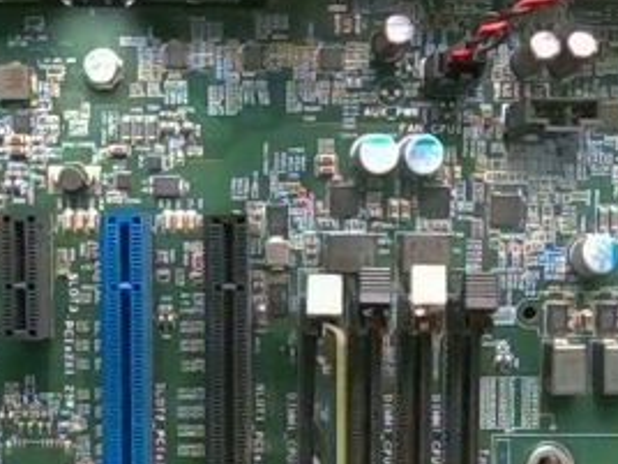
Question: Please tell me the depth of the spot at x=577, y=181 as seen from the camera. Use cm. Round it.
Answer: 19 centimeters.

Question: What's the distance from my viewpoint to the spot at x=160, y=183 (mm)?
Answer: 187 millimeters.

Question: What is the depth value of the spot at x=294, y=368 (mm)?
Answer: 189 millimeters.

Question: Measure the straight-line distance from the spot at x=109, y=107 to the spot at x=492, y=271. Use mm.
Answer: 86 millimeters.

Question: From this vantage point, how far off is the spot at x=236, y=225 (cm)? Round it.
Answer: 18 centimeters.

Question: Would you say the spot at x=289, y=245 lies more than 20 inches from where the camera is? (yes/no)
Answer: No.

